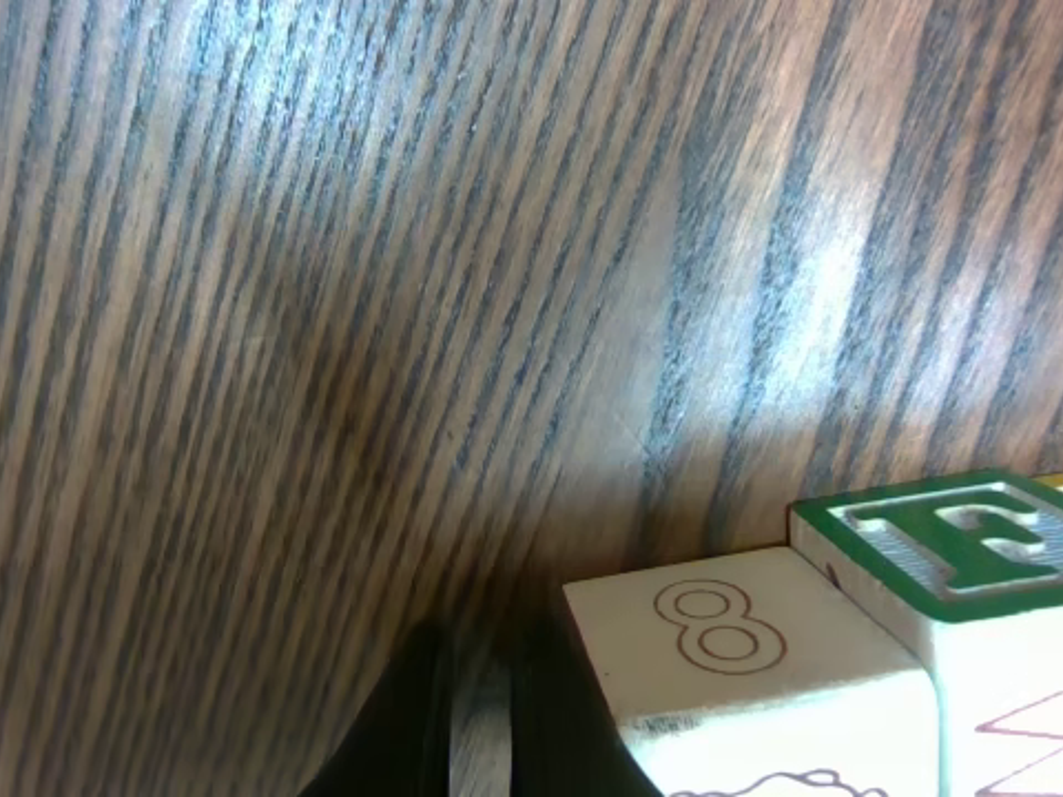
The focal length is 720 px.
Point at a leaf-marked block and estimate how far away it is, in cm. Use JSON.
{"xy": [773, 705], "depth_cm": 6.7}
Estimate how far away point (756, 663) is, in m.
0.072
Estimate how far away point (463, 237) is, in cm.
8.3
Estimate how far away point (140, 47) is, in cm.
7.6
